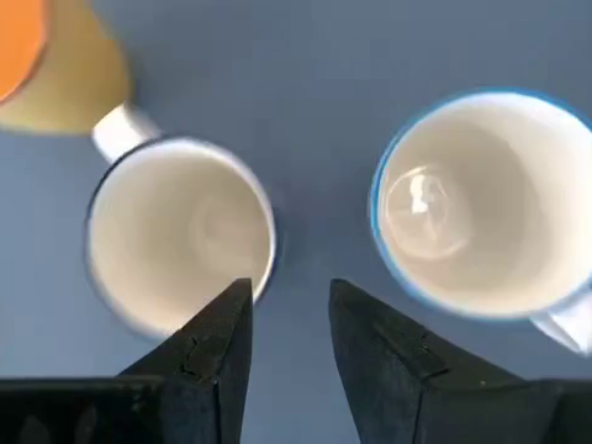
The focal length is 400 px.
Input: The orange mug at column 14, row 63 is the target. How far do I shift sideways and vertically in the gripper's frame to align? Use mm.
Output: 142 millimeters to the left, then 65 millimeters up.
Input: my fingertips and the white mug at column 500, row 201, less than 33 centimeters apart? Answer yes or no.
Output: Yes.
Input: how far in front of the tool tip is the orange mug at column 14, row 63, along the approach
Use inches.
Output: Approx. 5.3 inches.
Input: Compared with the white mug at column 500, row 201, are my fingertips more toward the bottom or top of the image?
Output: Bottom.
